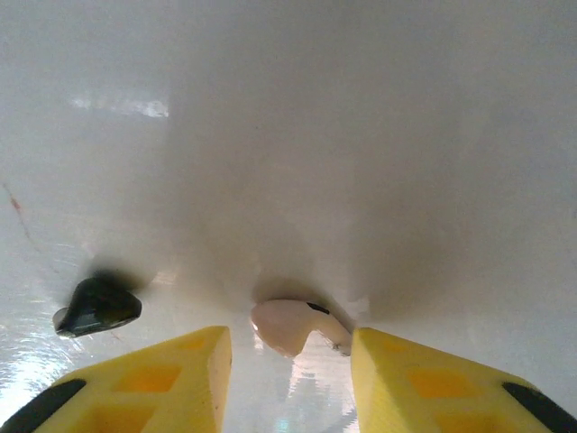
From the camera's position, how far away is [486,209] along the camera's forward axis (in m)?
0.07

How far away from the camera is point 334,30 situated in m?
0.05

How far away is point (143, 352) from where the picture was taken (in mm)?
74

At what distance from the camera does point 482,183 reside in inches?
2.51

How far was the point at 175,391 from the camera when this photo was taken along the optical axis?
2.38 inches

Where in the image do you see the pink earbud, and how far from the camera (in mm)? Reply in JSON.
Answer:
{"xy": [288, 327], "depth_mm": 88}

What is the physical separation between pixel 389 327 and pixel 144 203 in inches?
2.90

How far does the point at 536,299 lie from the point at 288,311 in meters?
0.06

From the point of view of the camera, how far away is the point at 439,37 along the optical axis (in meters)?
0.05

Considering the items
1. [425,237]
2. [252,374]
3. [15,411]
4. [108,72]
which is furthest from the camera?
[15,411]

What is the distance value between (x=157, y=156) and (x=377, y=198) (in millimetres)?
42

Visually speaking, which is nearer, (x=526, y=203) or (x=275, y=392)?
(x=526, y=203)

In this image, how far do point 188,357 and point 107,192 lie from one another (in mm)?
37

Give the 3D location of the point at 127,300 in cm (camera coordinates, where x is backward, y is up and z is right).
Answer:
(-8.9, -2.1, -4.0)

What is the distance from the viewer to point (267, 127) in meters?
0.06

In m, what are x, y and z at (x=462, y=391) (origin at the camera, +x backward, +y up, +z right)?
(-0.064, -0.032, 0.032)

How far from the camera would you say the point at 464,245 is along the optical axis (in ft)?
0.25
